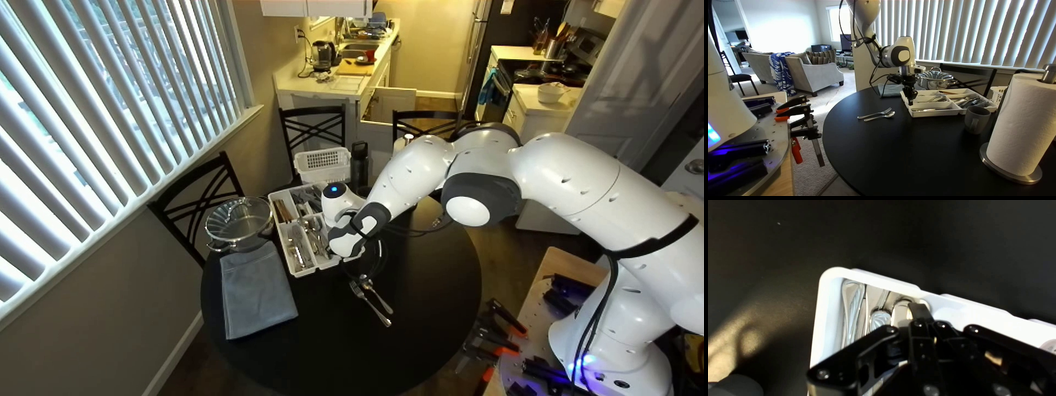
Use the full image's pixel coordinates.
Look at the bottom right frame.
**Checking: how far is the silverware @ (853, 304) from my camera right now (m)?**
0.207m

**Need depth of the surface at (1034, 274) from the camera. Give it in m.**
0.189m

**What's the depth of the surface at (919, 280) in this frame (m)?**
0.205m

